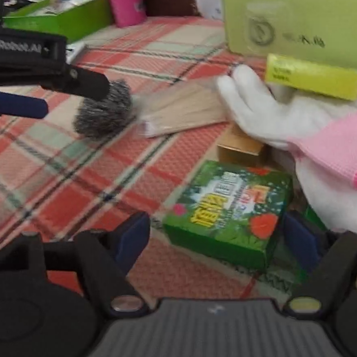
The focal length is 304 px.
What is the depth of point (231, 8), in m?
0.33
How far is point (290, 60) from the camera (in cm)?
20.0
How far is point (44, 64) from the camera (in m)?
0.13
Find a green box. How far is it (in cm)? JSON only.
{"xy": [229, 211], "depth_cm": 15.4}
